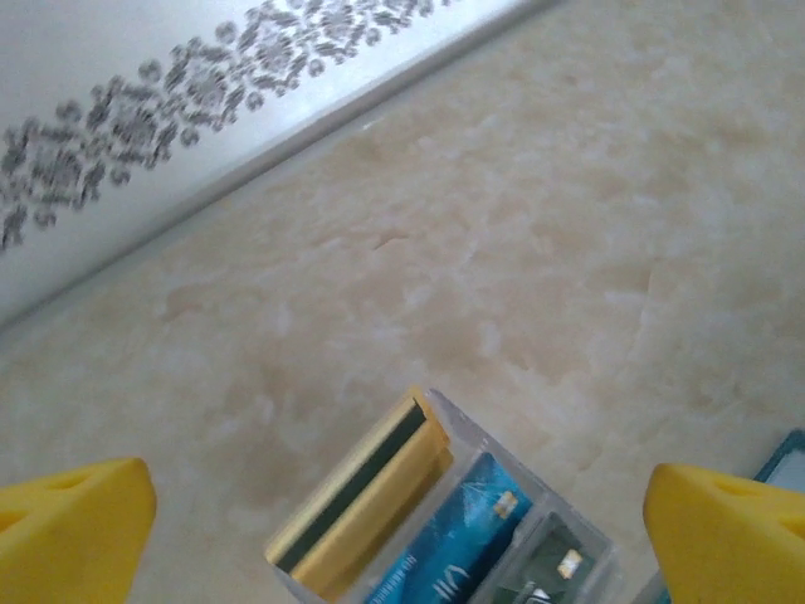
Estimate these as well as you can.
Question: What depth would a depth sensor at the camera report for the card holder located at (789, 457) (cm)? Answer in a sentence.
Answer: It's roughly 24.8 cm from the lens.

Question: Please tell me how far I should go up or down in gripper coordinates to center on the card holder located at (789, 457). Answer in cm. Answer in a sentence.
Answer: It's 10.6 cm down.

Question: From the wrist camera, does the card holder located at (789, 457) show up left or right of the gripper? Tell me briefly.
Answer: Confirmed: right.

